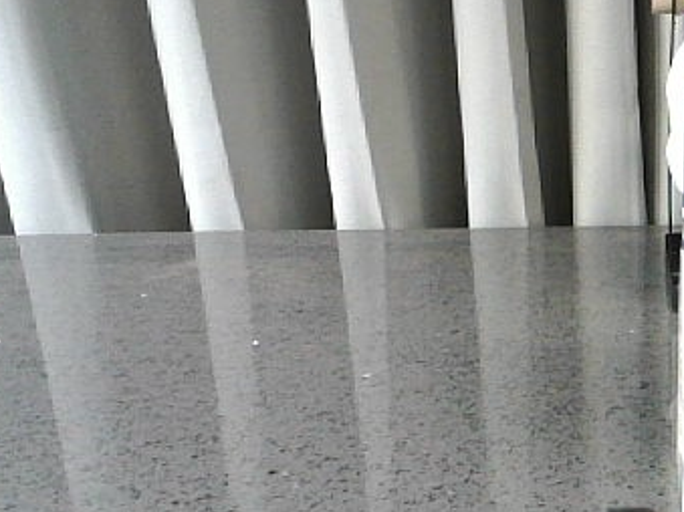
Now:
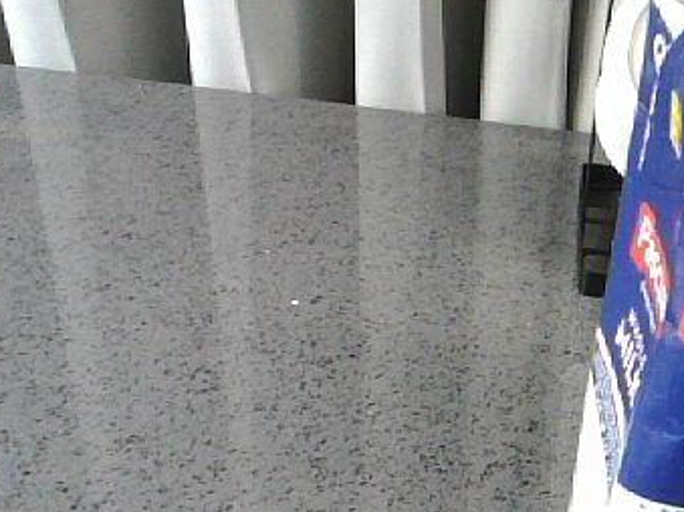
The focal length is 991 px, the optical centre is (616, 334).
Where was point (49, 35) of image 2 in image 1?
[222, 204]
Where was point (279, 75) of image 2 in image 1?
[407, 213]
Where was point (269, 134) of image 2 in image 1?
[403, 248]
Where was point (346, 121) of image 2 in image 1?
[463, 237]
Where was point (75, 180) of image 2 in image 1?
[254, 286]
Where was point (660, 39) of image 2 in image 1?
out of view
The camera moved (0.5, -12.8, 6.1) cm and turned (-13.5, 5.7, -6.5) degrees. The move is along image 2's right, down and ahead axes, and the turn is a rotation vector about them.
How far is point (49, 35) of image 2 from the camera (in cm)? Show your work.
Match in image 1: (222, 204)
Lens distortion: too large to triangulate
Estimated depth: about 63.9 cm
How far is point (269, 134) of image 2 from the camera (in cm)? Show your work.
Match in image 1: (403, 248)
Lens distortion: small
Without the rotation = (403, 248) rotated by (13.5, -5.7, 6.5) degrees = (308, -35)
Shift in y = -35 - 134 = -169 px
Pixels from centre = -35 - 334 = -369 px
Depth = (focal length * move down - pixels from centre * move ahead) / shift = (991 * (-12.8) - (-369) * 6.1) / (-169) = (-12684.8 - (-2250.9)) / (-169) = -10433.9 / (-169) = 61.7 cm
